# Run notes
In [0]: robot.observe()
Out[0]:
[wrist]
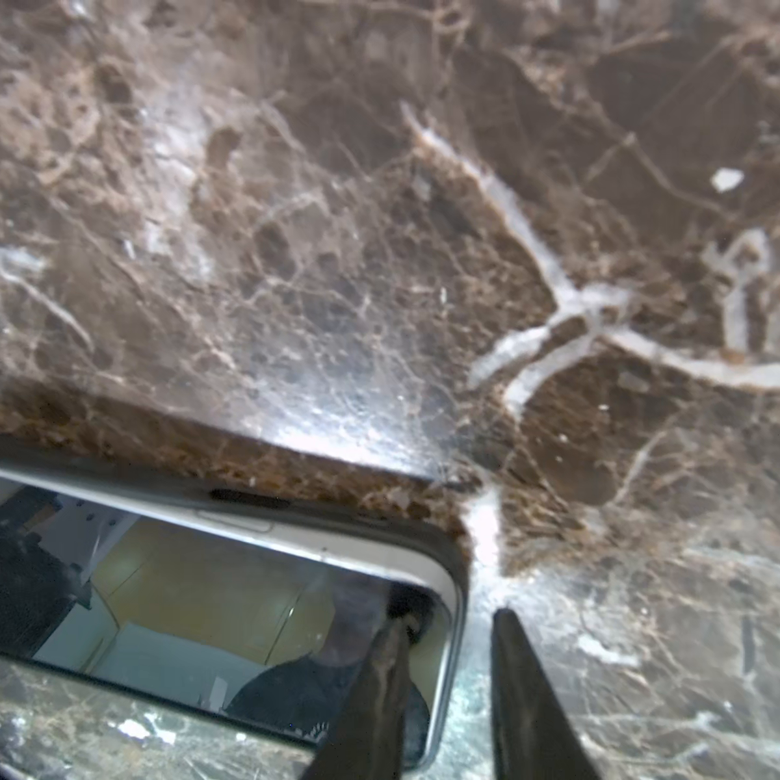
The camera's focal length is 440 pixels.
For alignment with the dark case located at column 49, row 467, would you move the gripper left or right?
It's left for the dark case located at column 49, row 467.
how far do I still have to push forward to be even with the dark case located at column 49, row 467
About 2.0 centimetres along the axis.
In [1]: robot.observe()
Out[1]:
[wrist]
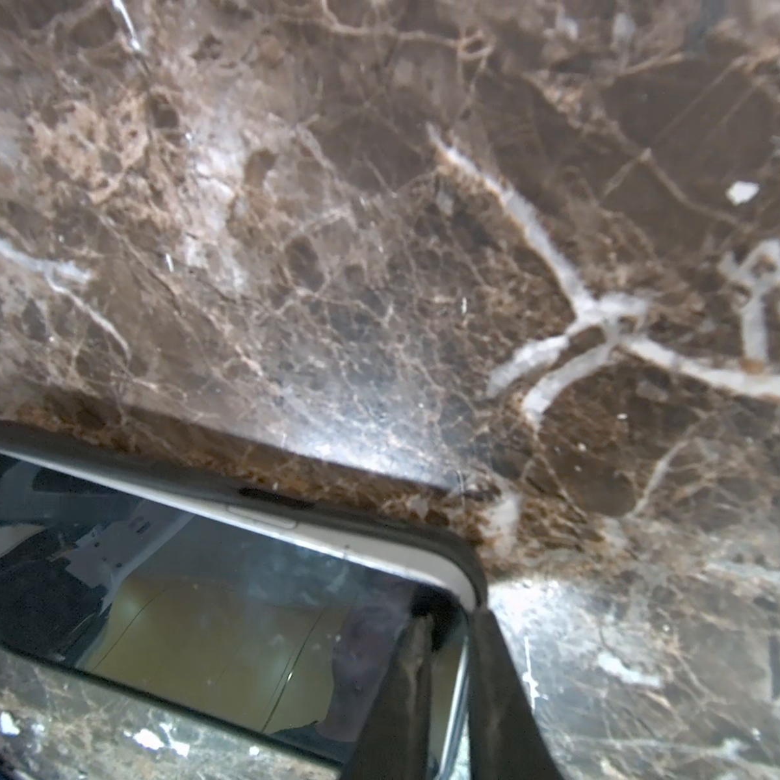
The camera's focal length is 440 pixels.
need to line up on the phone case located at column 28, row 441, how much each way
The offset is 10.8 centimetres left and 2.5 centimetres up.
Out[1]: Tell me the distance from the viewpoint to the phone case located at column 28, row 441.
Maybe 11.3 centimetres.
